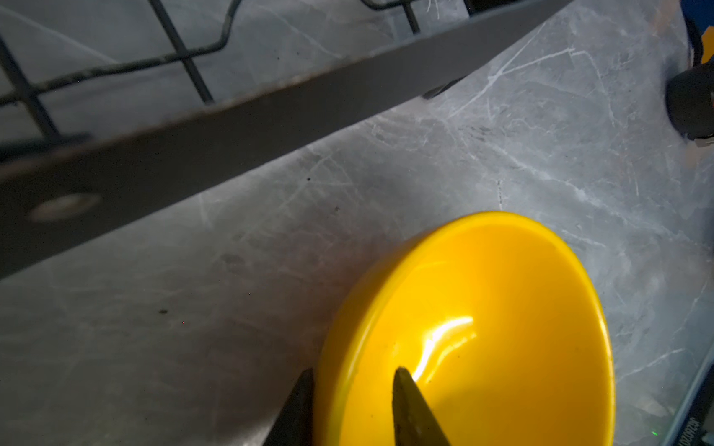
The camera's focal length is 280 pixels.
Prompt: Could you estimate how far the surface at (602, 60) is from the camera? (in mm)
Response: 227mm.

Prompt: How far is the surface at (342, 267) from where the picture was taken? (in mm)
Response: 125mm.

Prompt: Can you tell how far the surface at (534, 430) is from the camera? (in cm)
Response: 10.6cm.

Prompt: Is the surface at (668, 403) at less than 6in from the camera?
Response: No.

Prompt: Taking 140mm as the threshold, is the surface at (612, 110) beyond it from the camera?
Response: Yes.

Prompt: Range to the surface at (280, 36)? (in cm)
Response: 11.7cm.

